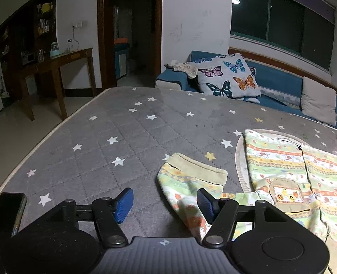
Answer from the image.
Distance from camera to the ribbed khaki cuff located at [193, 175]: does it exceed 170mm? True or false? True
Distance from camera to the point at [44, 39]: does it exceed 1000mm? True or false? True
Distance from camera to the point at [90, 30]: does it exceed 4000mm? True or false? False
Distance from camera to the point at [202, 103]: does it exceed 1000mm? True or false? False
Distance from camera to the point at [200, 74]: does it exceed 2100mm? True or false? False
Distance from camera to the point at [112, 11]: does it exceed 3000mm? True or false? False
